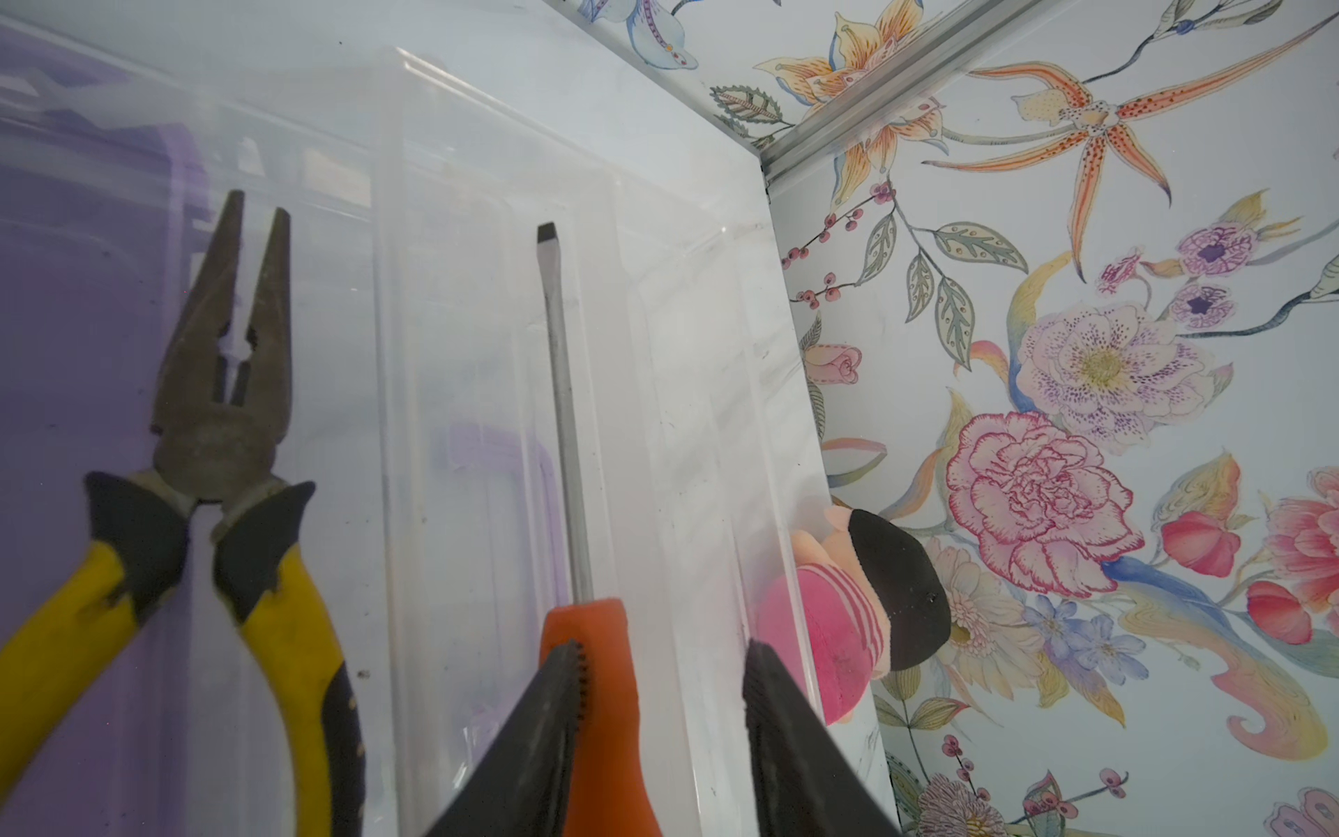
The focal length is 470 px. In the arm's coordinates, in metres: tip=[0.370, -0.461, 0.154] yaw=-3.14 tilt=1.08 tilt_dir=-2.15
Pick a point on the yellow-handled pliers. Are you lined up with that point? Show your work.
Yellow-handled pliers: pixel (220, 434)
Where the gripper would land if lowered vertically: (612, 671)
Gap right in the image ≈ -0.073 m
Gap up in the image ≈ 0.044 m
Image right, in the arm's axes = (cos(yaw), sin(yaw)) = (cos(-3.14), sin(-3.14)) = (-1.000, -0.002)
Image up, in the arm's axes = (-sin(yaw), cos(yaw)) = (0.002, -1.000)
Move = gap right × image right + gap up × image up = -0.073 × (-1.000, -0.002) + 0.044 × (0.002, -1.000) = (0.073, -0.044) m
Goal = tip + move = (0.370, -0.461) + (0.073, -0.044) = (0.443, -0.505) m
Distance to move = √(0.073² + (-0.044)²) = 0.085 m
Lined up (within 0.02 m)? 0.085 ≥ 0.02, so no
